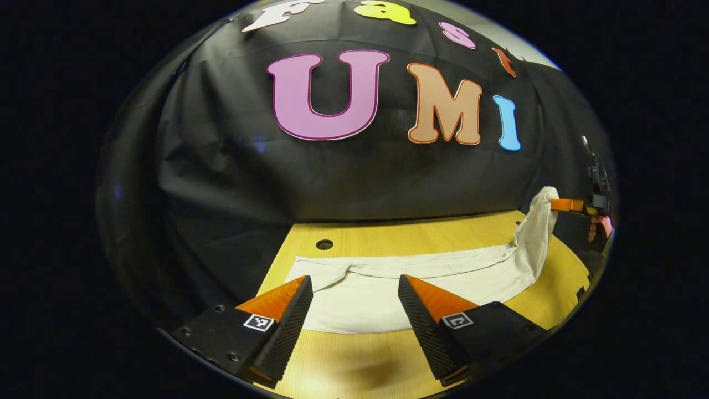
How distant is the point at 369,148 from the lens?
47.7 centimetres

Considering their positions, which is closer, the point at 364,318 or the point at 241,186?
the point at 364,318

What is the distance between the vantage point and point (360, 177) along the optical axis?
1.732 ft

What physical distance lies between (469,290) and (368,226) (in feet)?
1.37

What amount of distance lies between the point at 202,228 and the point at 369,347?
61.7 centimetres

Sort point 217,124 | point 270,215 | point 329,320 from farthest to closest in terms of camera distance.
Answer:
1. point 270,215
2. point 217,124
3. point 329,320

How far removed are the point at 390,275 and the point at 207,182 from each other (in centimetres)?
61.4

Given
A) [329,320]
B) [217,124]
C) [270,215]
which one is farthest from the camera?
[270,215]

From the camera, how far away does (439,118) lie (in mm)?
440

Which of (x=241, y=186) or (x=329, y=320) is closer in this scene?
(x=329, y=320)

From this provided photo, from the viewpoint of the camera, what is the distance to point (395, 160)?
19.99 inches

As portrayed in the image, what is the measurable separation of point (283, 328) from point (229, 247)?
0.62m

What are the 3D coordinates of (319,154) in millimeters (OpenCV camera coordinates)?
(-108, -176, 473)

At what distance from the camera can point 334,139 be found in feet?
1.48

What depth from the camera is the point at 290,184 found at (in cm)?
51.9

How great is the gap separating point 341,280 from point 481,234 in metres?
0.53

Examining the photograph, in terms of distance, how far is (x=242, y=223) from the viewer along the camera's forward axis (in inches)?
21.00

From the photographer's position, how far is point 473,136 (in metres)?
0.49

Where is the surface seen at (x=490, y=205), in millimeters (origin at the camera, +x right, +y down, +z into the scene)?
(601, -28, 660)

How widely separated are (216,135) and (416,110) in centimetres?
59.5

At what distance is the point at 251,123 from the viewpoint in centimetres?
38.8

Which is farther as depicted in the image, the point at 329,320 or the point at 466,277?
the point at 466,277

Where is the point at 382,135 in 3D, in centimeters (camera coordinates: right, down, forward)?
(6.7, -23.6, 45.6)
